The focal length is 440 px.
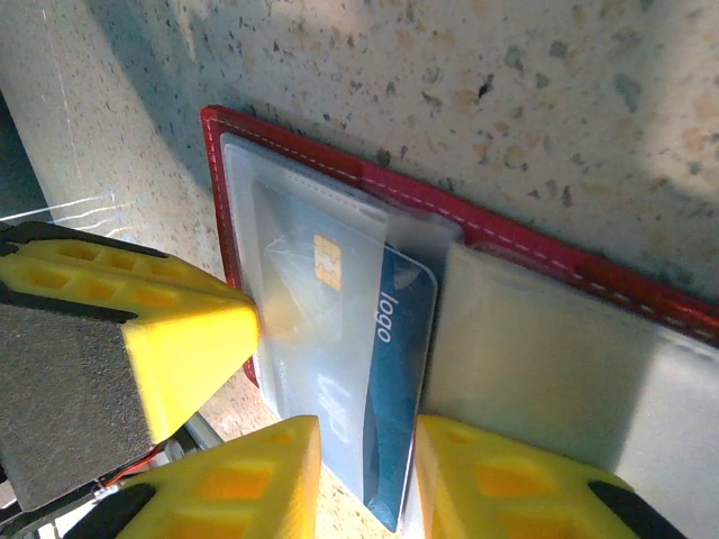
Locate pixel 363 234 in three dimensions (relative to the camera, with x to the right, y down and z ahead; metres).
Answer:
(0.000, -0.008, 0.085)

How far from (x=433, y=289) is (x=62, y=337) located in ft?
0.259

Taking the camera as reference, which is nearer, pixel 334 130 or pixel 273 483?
pixel 273 483

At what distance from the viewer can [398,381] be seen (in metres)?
0.094

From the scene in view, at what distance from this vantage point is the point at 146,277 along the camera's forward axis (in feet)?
0.397

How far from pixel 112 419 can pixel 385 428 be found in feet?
0.213

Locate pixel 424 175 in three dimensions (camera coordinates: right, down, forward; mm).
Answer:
(11, -17, 77)

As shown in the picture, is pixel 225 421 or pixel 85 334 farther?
pixel 225 421

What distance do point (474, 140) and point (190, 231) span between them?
0.140 meters

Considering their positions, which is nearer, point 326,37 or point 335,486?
point 326,37

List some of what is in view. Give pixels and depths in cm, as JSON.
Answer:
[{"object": "blue card", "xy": [399, 371], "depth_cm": 9.2}]

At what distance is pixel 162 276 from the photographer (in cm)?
12.5

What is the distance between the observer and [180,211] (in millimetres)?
178

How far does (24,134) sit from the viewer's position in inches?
17.67

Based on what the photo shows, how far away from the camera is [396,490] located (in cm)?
11.1

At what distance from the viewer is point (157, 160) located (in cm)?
17.6

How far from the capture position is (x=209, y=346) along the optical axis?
0.378ft
